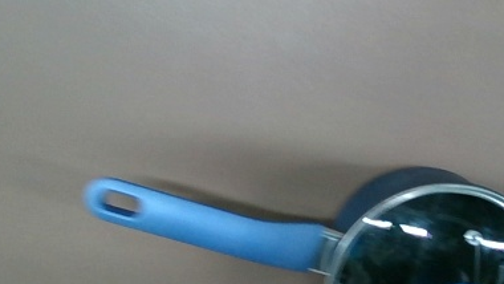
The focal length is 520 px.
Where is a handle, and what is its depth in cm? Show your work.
Location: (291, 246)
Edges: (85, 198), (322, 251)
Apparent size = sqrt((322 - 85)^2 + (251 - 198)^2) = 243 px
Actual size ≈ 16.8 cm
Distance from the camera = focal length * actual size / apparent size = 520 * 16.8 / 243 = 36.0 cm
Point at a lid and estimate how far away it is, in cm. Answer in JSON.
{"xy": [434, 239], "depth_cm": 36.8}
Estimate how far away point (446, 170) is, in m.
0.450
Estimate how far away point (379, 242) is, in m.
0.368
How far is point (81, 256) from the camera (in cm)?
44.9
